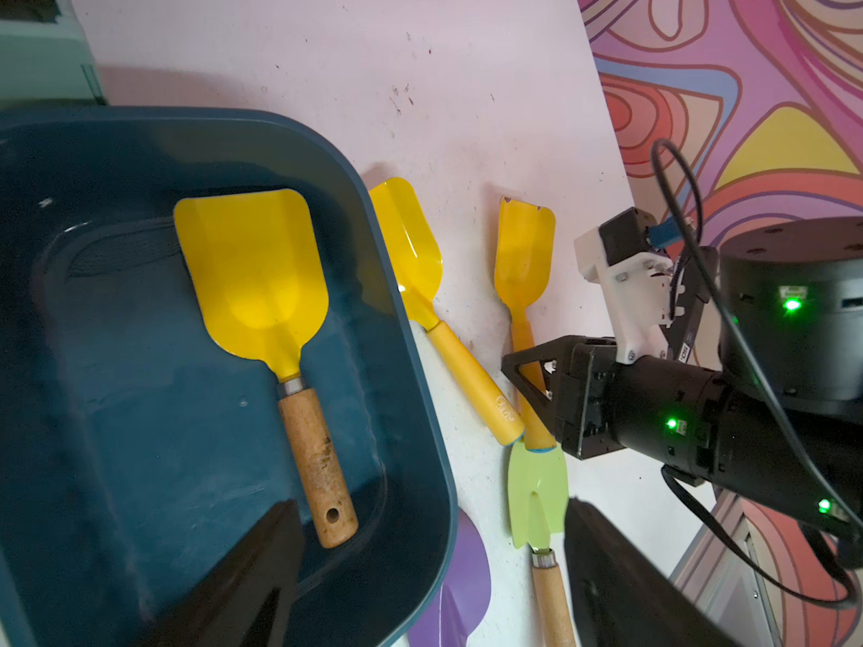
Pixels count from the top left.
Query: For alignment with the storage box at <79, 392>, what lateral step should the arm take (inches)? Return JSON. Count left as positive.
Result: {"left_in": 6.5}
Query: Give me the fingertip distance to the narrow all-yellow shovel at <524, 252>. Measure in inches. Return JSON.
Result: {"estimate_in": 10.3}
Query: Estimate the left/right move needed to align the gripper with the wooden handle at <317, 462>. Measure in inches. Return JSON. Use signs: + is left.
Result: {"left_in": 2.4}
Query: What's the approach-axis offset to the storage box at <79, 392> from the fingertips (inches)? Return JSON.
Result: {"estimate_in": 3.0}
